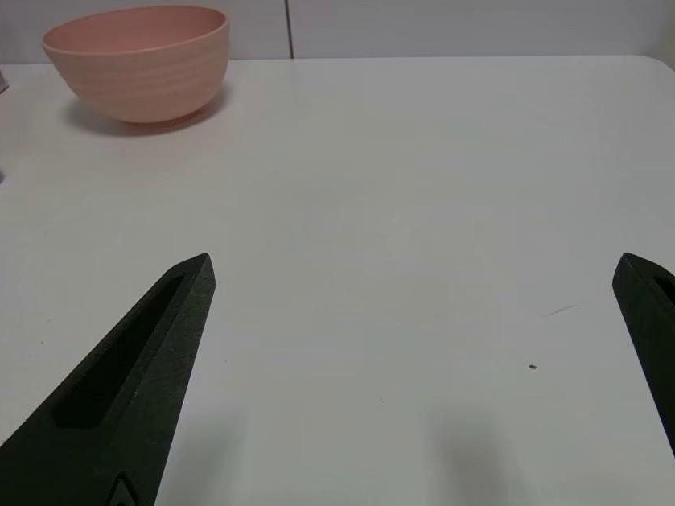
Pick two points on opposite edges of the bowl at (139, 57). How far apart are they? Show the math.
Actual size ≈ 13.1 cm
Edge pixels: (54, 64), (227, 64)
Size in the image = 227 - 54 = 173 px
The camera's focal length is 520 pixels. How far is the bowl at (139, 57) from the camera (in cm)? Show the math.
Distance = focal length * actual size / size in the image = 520 * 13.1 / 173 = 39.4 cm
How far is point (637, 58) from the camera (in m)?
0.554
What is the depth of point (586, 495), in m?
0.196
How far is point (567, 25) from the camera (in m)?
0.547
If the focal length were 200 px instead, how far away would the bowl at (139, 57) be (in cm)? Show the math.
Distance = focal length * actual size / size in the image = 200 * 13.1 / 173 = 15.1 cm
